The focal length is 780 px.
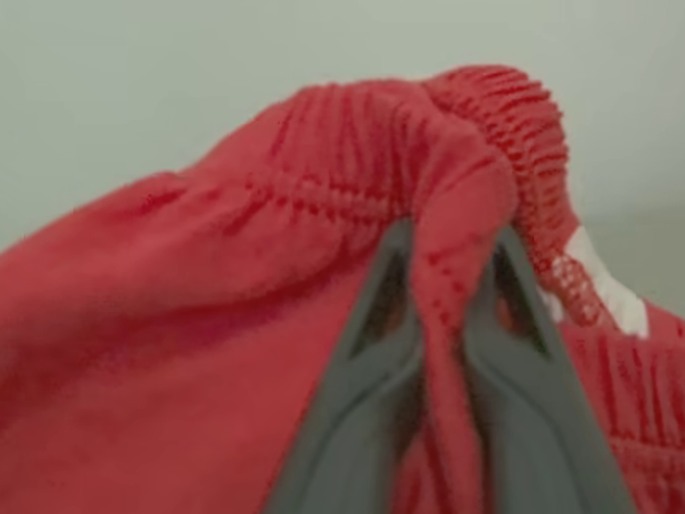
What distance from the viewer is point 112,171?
50.7cm

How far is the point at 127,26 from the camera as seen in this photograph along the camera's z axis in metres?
0.47

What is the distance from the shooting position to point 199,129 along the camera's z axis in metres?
0.51

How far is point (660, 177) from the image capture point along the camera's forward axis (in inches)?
25.40

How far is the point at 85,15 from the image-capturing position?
1.507ft

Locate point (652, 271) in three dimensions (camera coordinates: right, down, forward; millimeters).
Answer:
(156, 8, 387)

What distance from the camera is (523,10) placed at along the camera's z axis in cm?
53.8

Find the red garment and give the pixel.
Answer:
(83, 381)

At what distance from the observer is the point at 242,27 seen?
0.49m

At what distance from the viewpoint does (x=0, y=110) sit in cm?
47.1

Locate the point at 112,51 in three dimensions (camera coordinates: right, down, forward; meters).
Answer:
(-0.139, -0.124, 0.473)
